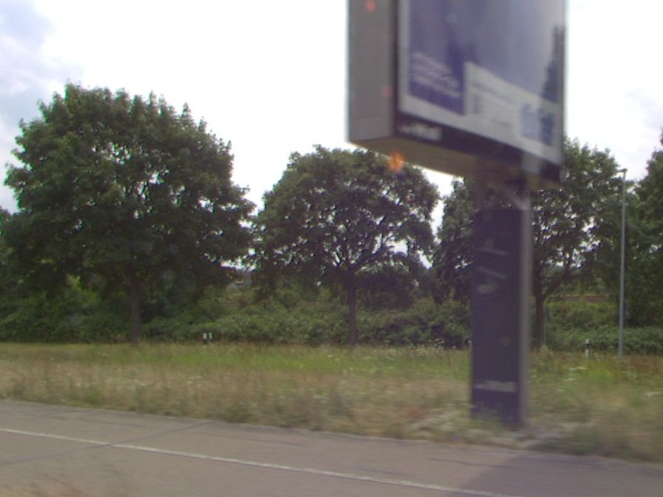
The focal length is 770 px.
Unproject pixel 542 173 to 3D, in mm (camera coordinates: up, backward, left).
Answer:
(801, -8391, -2348)

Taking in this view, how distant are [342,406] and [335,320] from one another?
202ft

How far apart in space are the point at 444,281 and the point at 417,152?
3813 centimetres

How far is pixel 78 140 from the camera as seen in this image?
3535 cm

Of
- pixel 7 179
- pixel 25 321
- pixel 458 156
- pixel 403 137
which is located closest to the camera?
pixel 403 137

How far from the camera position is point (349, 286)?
4011 cm

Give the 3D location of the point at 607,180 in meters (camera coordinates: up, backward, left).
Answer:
(3.74, -42.59, -15.73)

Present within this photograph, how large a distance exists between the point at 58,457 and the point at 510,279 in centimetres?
472

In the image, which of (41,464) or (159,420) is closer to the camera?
(41,464)

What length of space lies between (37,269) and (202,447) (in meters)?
32.9

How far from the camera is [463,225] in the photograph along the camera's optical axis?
1708 inches

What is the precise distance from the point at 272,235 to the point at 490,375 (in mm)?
31210

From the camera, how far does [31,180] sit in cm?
3771

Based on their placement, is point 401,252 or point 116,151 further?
point 401,252

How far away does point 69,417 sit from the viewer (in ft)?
32.2

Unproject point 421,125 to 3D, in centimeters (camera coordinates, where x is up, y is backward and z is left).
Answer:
(98, -644, -76)

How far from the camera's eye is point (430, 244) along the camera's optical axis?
39659 mm

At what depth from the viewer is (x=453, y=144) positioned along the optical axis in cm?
675

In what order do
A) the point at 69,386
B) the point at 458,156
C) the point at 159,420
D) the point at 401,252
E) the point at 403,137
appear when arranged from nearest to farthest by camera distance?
the point at 403,137, the point at 458,156, the point at 159,420, the point at 69,386, the point at 401,252

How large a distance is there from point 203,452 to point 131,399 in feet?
11.9

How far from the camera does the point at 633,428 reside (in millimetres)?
6693

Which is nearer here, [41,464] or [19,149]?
[41,464]

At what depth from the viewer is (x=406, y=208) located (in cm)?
4403
